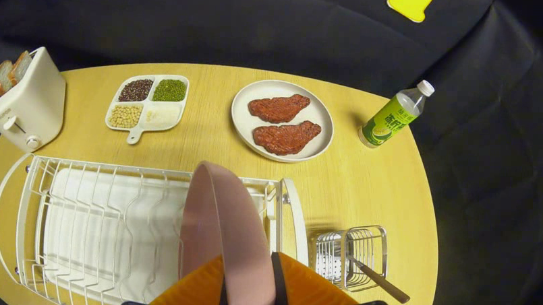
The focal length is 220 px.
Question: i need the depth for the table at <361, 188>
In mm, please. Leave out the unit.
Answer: 395

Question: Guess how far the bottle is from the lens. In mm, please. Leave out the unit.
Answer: 368

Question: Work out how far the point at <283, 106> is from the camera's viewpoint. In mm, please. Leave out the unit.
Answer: 428

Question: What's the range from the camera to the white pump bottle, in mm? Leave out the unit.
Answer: Not visible

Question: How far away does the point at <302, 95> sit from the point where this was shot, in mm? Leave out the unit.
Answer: 457

